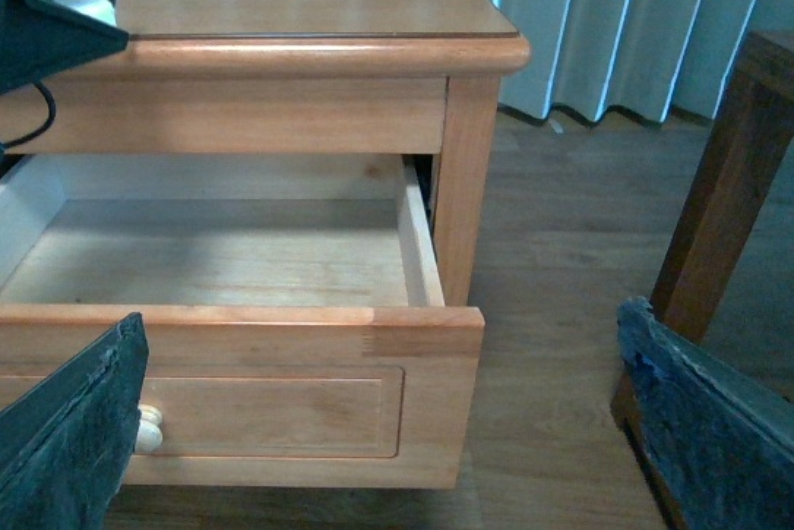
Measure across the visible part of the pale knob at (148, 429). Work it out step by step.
True size ≈ 2.5 cm
Edge pixels: (148, 406), (148, 453)
Size in pixels = 453 - 406 = 47 px
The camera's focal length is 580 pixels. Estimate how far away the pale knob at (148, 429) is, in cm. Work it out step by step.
Depth = focal length × true size / size in pixels = 580 × 2.5 / 47 = 30.9 cm
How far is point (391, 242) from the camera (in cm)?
52.3
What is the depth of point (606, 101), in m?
1.368
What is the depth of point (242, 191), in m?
0.583
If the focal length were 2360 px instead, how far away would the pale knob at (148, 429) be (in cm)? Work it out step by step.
Depth = focal length × true size / size in pixels = 2360 × 2.5 / 47 = 125.5 cm
